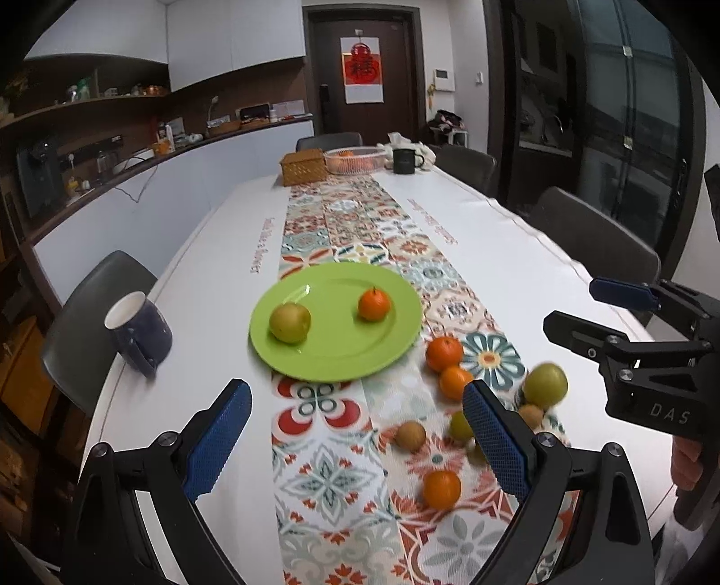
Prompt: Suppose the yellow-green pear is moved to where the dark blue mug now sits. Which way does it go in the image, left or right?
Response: left

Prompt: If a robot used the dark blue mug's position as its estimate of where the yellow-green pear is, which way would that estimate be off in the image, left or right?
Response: left

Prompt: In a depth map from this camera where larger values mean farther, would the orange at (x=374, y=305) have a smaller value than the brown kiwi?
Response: no

